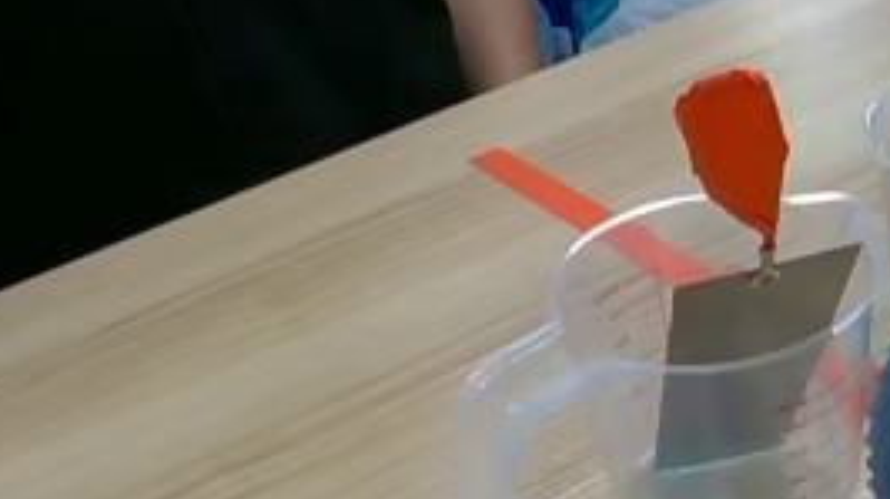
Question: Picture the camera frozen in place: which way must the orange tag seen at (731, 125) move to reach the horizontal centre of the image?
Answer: left

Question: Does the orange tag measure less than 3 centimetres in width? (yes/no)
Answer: yes

